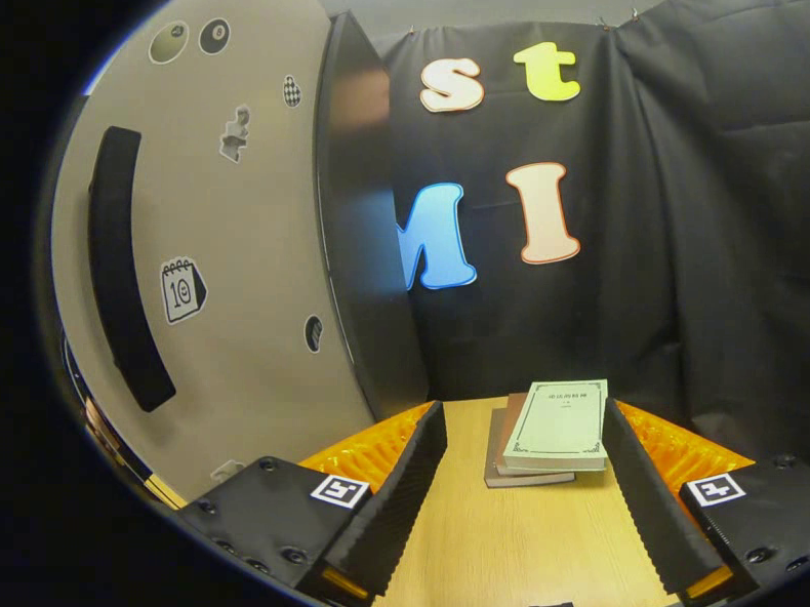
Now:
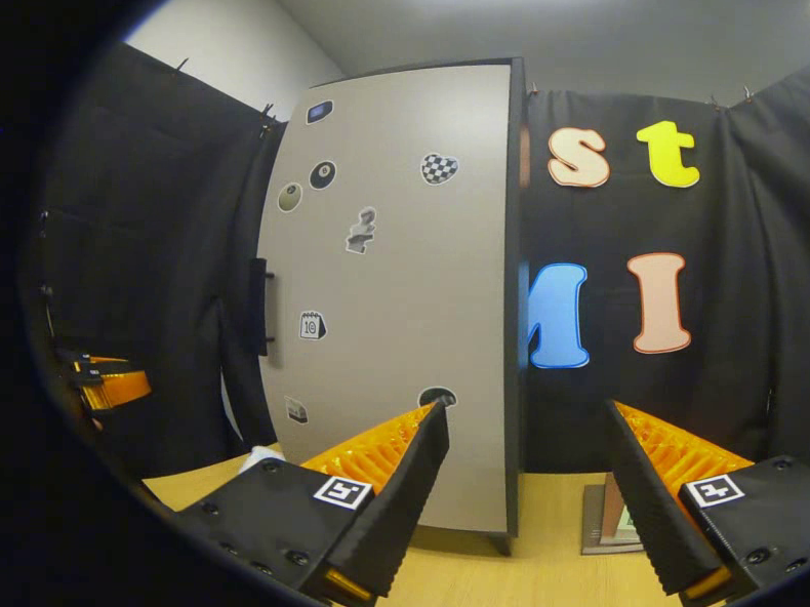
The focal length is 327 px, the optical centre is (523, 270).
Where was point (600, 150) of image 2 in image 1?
[474, 75]
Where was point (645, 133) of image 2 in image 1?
[522, 55]
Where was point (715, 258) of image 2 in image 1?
[601, 166]
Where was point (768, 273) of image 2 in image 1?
[658, 178]
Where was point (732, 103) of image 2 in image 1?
[620, 22]
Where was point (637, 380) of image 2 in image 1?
[529, 293]
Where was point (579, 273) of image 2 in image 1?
[456, 191]
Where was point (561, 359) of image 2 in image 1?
[448, 278]
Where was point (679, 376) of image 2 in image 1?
[572, 286]
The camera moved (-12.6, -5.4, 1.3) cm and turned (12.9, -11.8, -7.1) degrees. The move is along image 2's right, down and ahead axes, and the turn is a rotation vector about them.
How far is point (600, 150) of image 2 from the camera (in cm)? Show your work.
Same point in image 1: (474, 75)
Lens distortion: too large to triangulate
Depth by eye ≈ 86.0 cm
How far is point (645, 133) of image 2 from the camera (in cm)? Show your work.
Same point in image 1: (522, 55)
Lens distortion: too large to triangulate
Depth by eye ≈ 86.4 cm
